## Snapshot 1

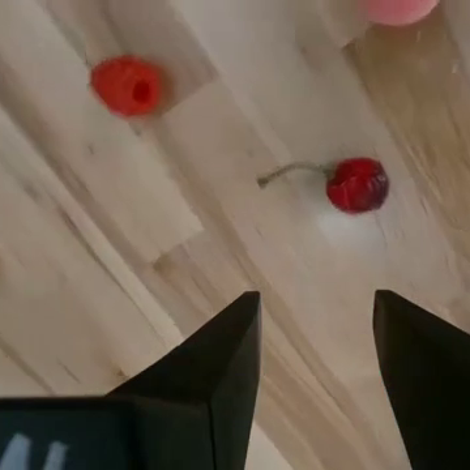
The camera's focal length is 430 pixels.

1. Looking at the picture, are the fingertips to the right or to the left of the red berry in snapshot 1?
right
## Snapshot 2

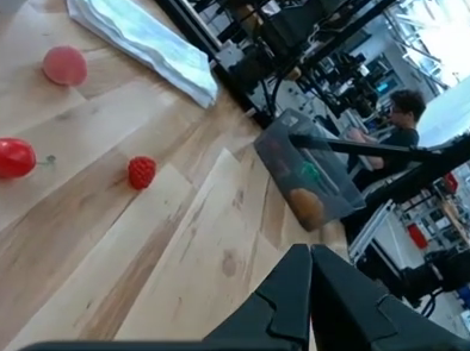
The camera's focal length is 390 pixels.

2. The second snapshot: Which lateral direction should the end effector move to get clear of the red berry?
right
